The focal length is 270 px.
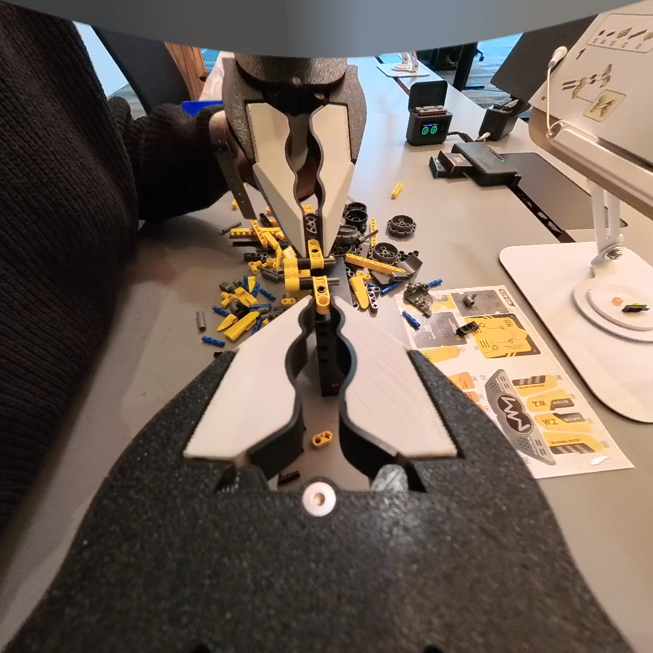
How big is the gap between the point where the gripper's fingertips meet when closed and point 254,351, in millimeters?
66

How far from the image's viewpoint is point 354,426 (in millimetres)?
71

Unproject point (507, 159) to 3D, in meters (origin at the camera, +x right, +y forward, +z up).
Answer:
(0.344, 0.520, 0.316)

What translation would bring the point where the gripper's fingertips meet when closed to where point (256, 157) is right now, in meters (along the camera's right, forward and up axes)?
(-0.042, 0.014, 0.088)

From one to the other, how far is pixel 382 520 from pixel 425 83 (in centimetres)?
72.0

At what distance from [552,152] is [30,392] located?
46.1cm

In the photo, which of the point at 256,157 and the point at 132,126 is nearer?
the point at 256,157

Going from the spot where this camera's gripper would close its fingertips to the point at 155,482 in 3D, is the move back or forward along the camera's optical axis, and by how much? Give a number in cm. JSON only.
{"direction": "back", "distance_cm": 9.4}

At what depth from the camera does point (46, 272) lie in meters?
0.200

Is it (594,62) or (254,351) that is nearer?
(254,351)

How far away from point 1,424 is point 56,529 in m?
0.079

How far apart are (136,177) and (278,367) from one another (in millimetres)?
355

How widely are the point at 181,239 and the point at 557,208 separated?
557 mm

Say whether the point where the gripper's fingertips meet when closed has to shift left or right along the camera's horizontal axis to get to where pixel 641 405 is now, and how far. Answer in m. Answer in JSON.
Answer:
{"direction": "right", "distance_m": 0.257}

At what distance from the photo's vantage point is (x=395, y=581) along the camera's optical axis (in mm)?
42

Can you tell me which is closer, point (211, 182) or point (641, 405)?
point (641, 405)

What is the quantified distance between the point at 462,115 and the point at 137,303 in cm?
84.9

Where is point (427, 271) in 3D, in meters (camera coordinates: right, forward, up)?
(0.123, 0.335, 0.068)

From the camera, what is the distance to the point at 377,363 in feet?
0.299

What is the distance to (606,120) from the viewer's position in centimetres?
20.1

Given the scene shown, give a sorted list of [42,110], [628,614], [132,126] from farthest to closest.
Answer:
[132,126] → [42,110] → [628,614]

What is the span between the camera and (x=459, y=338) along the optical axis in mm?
273

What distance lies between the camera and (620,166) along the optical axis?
0.186 m

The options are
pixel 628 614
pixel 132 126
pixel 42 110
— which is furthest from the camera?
pixel 132 126

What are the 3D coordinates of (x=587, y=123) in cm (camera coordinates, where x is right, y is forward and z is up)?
(20.4, 21.4, 15.8)

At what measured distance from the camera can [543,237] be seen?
371mm

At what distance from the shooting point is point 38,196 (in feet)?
0.621
